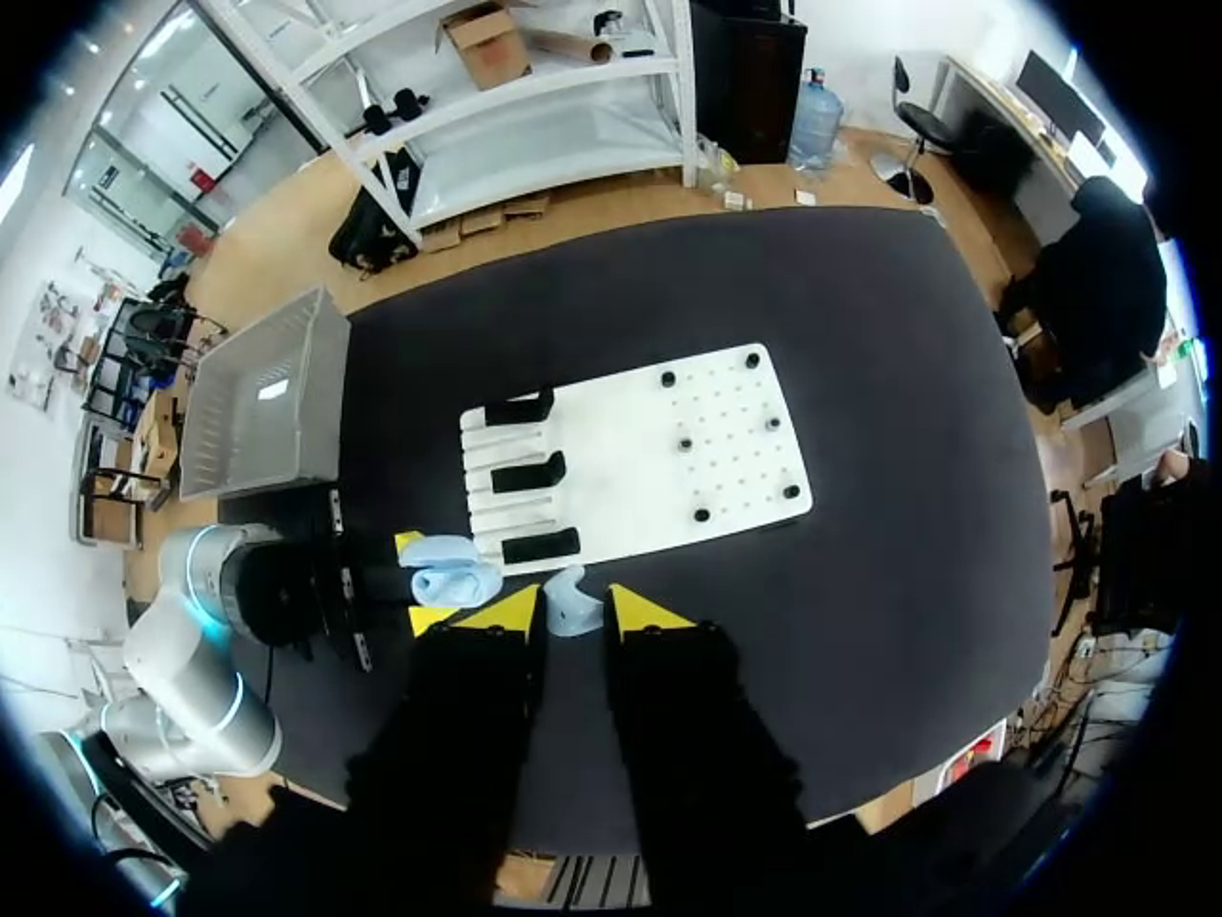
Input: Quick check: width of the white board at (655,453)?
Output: approximately 15.5 cm
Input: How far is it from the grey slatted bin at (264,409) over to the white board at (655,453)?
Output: approximately 55.8 cm
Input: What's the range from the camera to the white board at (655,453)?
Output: approximately 33.7 cm
